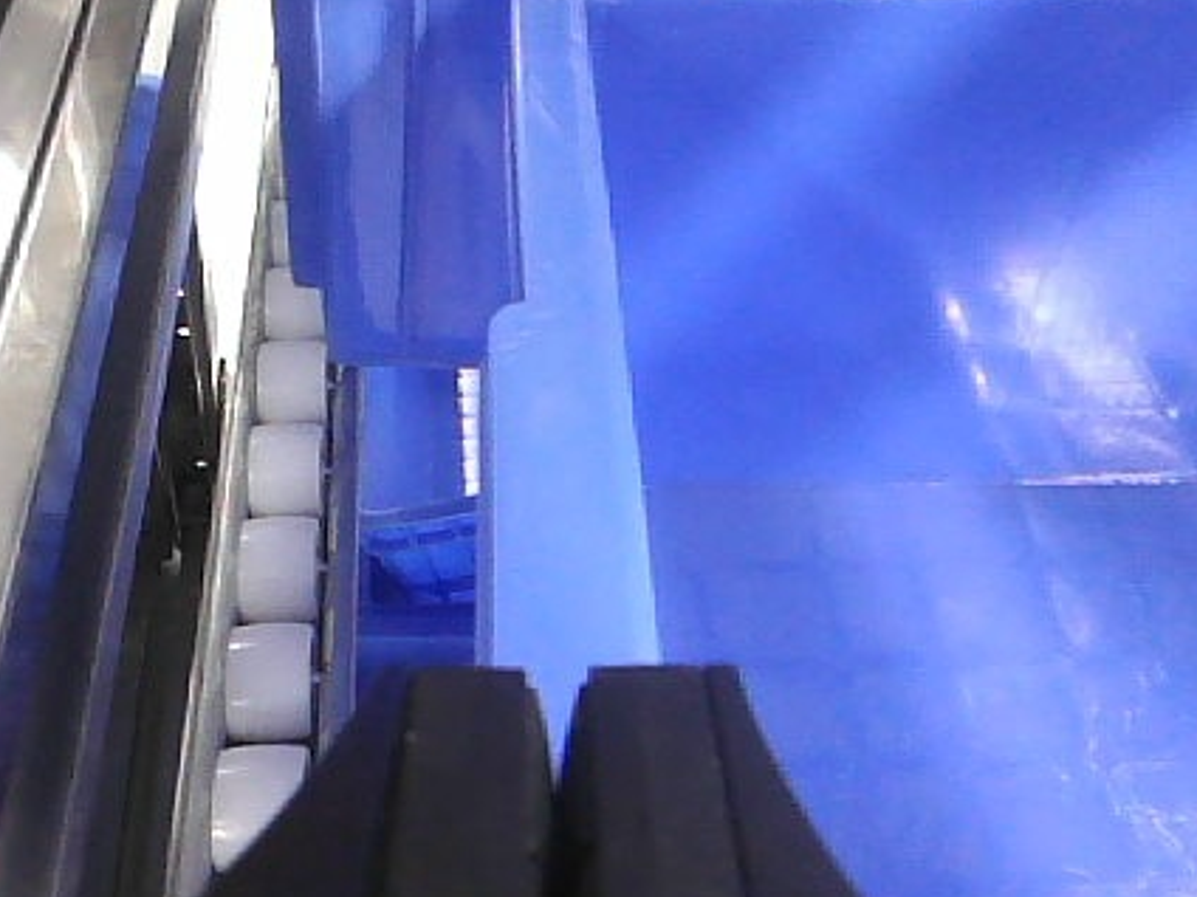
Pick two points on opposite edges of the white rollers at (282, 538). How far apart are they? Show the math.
Actual size ≈ 2.5 cm
Edges: (239, 534), (320, 542)
Apparent size = √((320 − 239)² + (542 − 534)²) = 81 px
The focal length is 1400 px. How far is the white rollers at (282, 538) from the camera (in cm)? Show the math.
Depth = focal length × actual size ÷ apparent size = 1400 × 2.5 ÷ 81 = 43.2 cm
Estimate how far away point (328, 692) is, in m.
0.388
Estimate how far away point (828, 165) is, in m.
0.338
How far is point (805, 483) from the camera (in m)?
0.421
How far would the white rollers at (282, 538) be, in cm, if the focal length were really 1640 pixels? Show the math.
Depth = focal length × actual size ÷ apparent size = 1640 × 2.5 ÷ 81 = 50.6 cm
